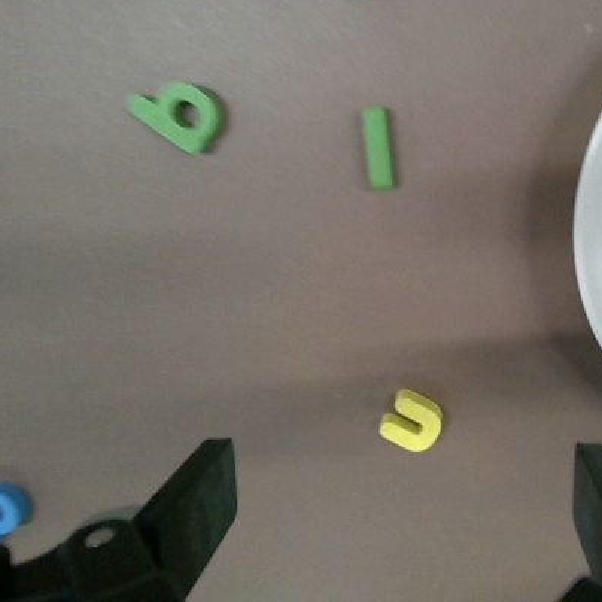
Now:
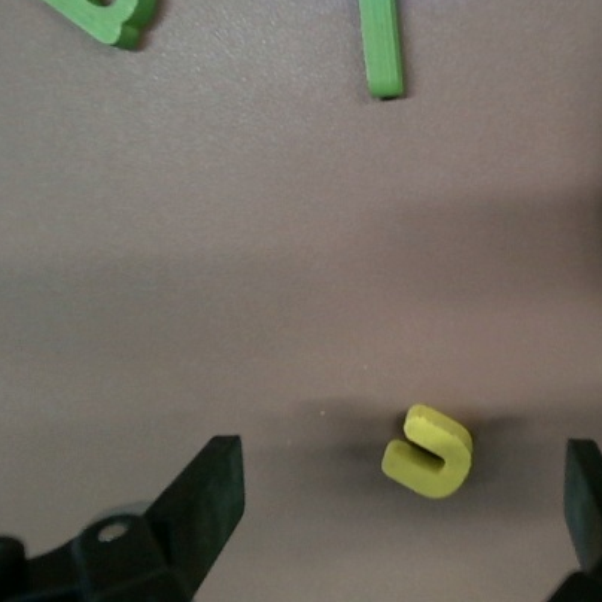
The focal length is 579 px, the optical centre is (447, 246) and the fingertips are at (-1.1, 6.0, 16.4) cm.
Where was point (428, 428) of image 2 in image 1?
[411, 405]
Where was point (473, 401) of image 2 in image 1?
[437, 371]
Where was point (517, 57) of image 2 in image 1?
[471, 162]
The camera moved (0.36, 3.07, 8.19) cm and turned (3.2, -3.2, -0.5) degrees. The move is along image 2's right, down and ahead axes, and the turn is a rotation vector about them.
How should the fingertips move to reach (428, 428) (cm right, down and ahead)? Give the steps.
In image 1: (411, 405)
Lens distortion: small
Without the rotation = (411, 405) rotated by (-3.2, 3.2, 0.5) degrees = (442, 440)
Parallax in x = 442 − 428 = 14 px
Pixels from centre = 442 − 447 = -5 px
Depth = (focal length × move right − pixels from centre × move ahead) / parallax = (579 × 0.36 − (-5) × 8.19) / 14 = (208.44 − (-40.95)) / 14 = 249.39 / 14 = 17.8 cm
Right of the camera = (x − centre x) × depth / focal length = (428 − 447) × 17.8 / 579 = -0.6 cm
Down from the camera = (y − centre y) × depth / focal length = (428 − 246) × 17.8 / 579 = 5.6 cm
Offset = (right, down, depth) − fingertips = (-0.6, 5.6, 17.8) − (-1.1, 6.0, 16.4) = (0.5, -0.4, 1.4) cm
Between the fingers? maybe
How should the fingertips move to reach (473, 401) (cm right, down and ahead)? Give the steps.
In image 1: (437, 371)
Lens distortion: small
Without the rotation = (437, 371) rotated by (-3.2, 3.2, 0.5) degrees = (468, 405)
Parallax in x = 468 − 473 = -5 px, too small to triangulate
Depth by eye ≈ 17.4 cm
Right of the camera = (x − centre x) × depth / focal length = (473 − 447) × 17.4 / 579 = 0.8 cm
Down from the camera = (y − centre y) × depth / focal length = (401 − 246) × 17.4 / 579 = 4.7 cm
Offset = (right, down, depth) − fingertips = (0.8, 4.7, 17.4) − (-1.1, 6.0, 16.4) = (1.9, -1.3, 1.0) cm
Between the fingers? maybe
